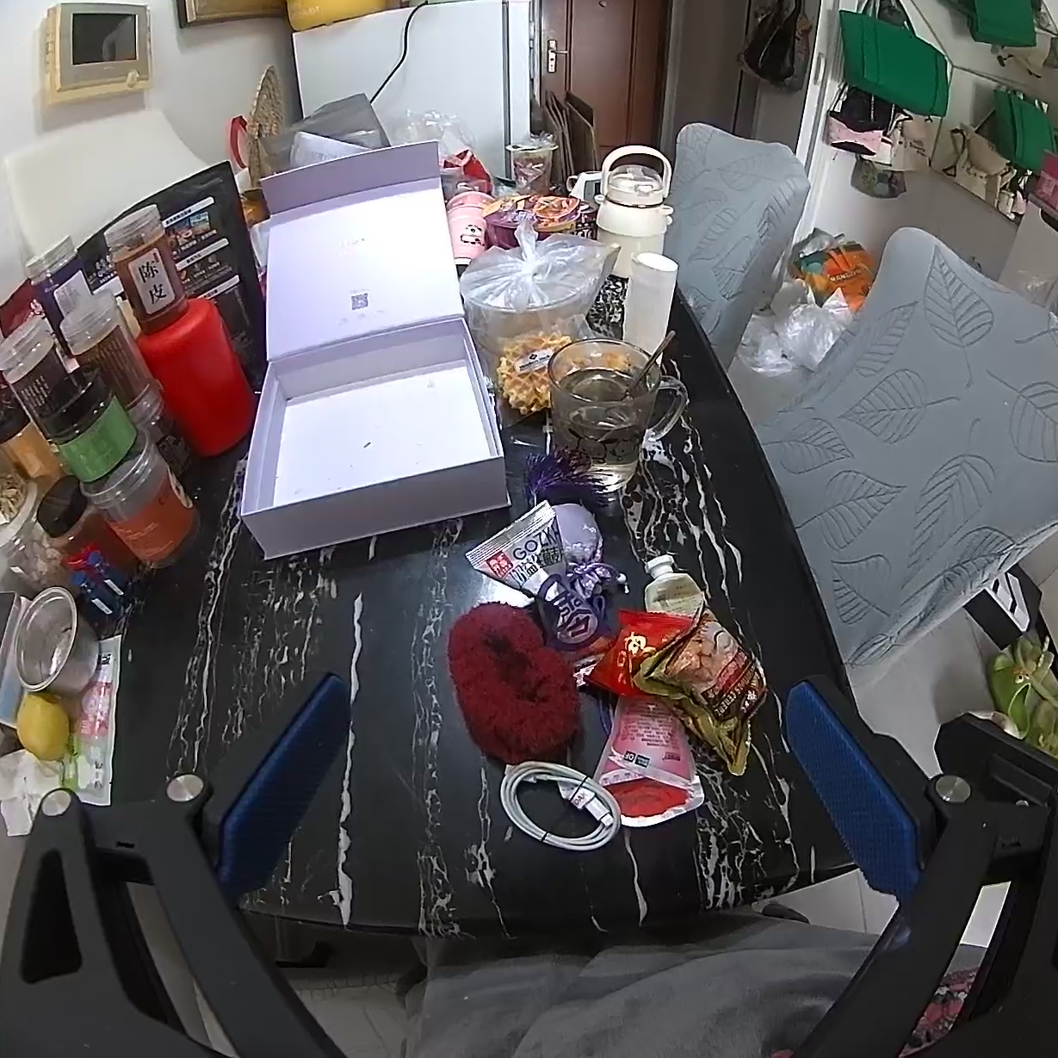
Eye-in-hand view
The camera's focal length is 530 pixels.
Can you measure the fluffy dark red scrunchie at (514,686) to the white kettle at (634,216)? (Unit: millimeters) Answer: roughly 610 millimeters
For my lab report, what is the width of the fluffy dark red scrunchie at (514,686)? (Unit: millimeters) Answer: roughly 71 millimeters
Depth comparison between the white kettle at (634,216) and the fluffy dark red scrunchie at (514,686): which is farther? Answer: the white kettle
